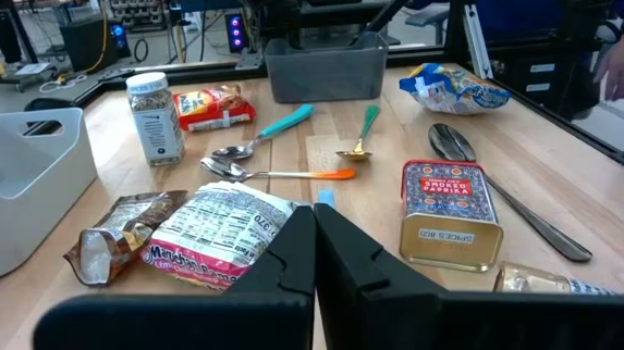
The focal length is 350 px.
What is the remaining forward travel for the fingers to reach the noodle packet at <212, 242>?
about 4.3 in

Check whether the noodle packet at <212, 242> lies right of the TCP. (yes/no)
no

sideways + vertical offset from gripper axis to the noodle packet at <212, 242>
left 2.2 in and down 3.2 in

